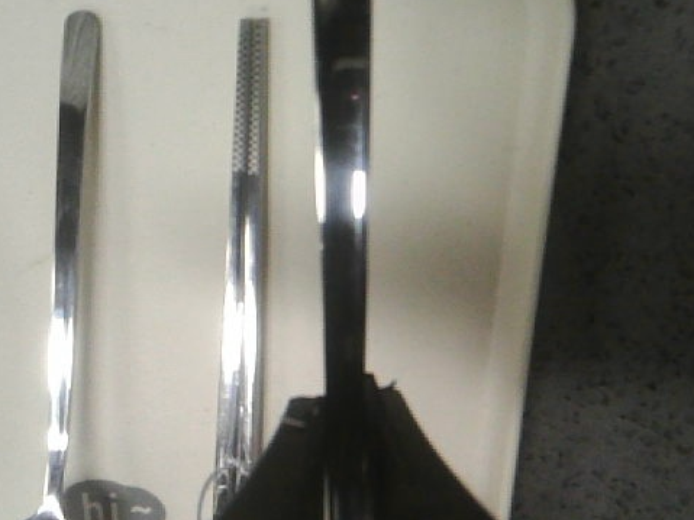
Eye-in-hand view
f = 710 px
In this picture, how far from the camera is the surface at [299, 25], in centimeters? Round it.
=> 19 cm
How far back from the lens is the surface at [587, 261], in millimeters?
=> 193 mm
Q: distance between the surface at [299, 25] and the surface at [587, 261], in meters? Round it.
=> 0.10 m
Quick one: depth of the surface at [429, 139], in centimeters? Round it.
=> 19 cm
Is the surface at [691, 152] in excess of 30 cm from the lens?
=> nope
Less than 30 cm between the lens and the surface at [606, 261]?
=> yep
